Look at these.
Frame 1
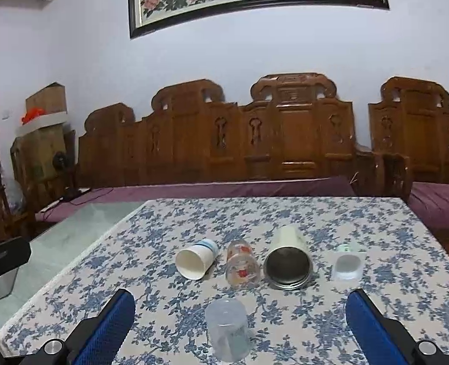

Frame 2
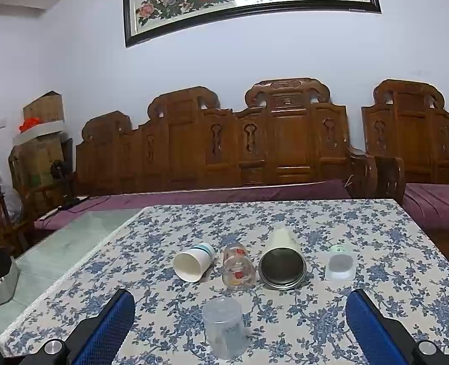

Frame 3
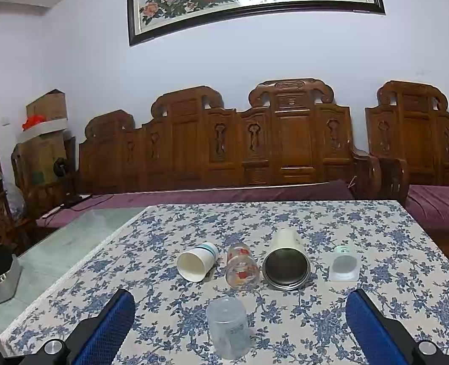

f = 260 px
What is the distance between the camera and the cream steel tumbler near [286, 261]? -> about 0.49 m
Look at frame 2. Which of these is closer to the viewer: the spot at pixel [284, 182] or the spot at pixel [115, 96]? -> the spot at pixel [284, 182]
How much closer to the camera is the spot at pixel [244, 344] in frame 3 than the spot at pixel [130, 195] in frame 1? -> 1.28 m
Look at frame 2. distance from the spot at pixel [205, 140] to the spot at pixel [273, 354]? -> about 1.48 m
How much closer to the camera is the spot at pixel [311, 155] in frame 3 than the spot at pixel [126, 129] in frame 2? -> 0.38 m
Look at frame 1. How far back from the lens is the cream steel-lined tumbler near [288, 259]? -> about 0.47 m
